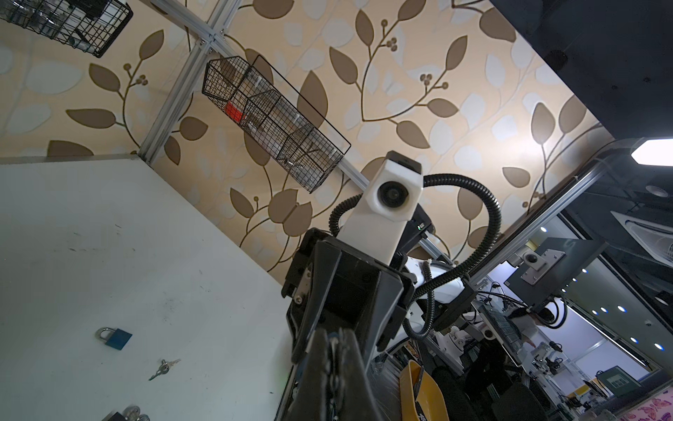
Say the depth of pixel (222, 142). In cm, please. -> 75.8 cm.
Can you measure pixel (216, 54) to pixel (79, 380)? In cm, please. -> 73.6 cm.
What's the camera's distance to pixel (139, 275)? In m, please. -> 0.479 m.
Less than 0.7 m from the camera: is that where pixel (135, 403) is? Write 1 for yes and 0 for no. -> 1
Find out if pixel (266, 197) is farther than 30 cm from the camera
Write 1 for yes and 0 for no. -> 1
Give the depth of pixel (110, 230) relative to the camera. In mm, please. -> 502 mm.
